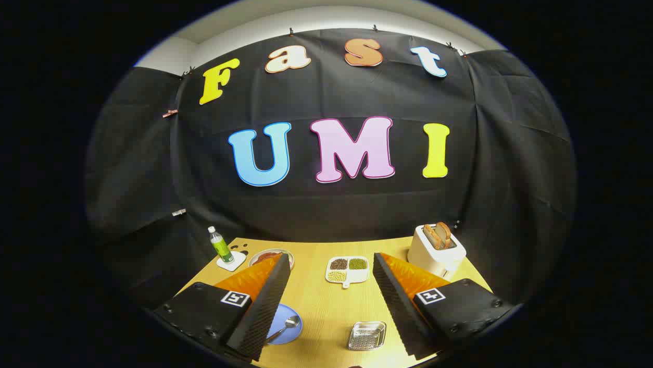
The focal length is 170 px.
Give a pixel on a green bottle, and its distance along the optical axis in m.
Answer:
(221, 245), 0.593 m

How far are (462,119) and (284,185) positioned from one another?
1.012 m

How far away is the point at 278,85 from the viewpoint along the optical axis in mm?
663

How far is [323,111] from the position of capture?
68.5cm

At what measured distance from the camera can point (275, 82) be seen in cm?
65.8

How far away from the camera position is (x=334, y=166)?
29.27 inches

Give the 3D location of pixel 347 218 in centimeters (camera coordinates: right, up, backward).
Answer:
(10.1, -19.1, -80.3)

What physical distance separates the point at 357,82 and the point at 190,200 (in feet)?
4.006

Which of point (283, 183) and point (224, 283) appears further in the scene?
point (283, 183)

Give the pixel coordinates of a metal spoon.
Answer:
(284,326)

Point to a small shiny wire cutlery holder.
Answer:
[366,335]

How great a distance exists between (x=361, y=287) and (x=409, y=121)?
79.7 centimetres

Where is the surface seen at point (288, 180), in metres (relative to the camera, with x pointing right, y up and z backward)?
(-0.177, 0.019, -0.778)

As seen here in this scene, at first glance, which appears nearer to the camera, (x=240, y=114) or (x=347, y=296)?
(x=347, y=296)

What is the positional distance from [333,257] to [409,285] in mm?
633

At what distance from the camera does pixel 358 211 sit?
0.789m

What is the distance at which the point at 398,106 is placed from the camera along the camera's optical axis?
0.649 metres

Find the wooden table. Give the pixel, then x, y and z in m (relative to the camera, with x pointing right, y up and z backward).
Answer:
(318,302), at (-0.030, -0.423, -0.410)

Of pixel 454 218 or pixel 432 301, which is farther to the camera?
pixel 454 218

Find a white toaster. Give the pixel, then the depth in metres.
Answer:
[436, 249], 0.384 metres

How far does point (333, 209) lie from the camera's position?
796mm

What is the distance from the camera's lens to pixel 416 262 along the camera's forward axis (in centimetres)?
44.8

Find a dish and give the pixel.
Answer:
[271, 254]
